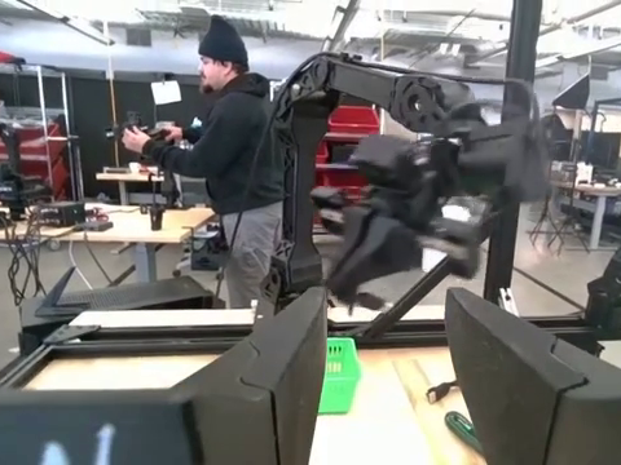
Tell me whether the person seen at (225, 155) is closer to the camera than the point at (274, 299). No.
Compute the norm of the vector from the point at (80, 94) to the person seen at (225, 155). roughly 339 cm
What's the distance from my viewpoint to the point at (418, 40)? The camera is 471 cm from the point at (418, 40).
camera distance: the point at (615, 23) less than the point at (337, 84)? No.
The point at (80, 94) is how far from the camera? I'd say 414 cm.
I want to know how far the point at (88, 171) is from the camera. Somewhere near 411 cm.
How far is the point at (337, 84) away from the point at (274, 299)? About 34 cm, straight-line.
